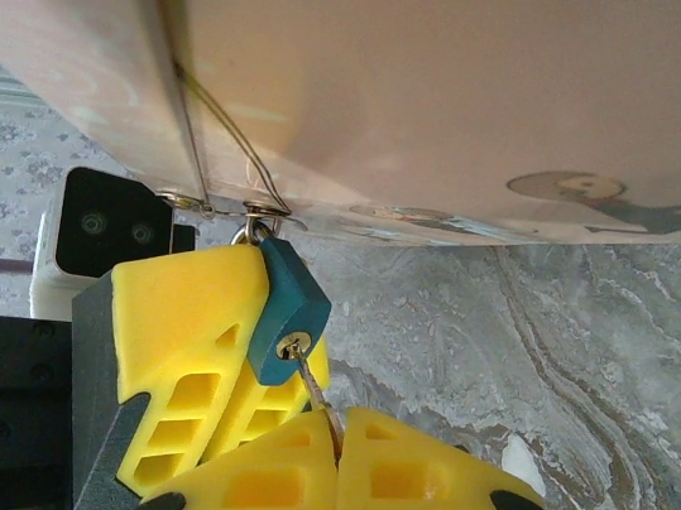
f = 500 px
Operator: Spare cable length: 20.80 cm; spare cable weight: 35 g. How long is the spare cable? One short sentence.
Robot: The spare cable is 20.80 cm long.
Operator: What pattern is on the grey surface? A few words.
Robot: Marble-like swirls and veins
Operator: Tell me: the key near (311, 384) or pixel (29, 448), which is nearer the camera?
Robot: That would be the key near (311, 384).
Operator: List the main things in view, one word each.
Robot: Padlock, key, gripper
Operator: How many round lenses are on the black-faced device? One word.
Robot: Two
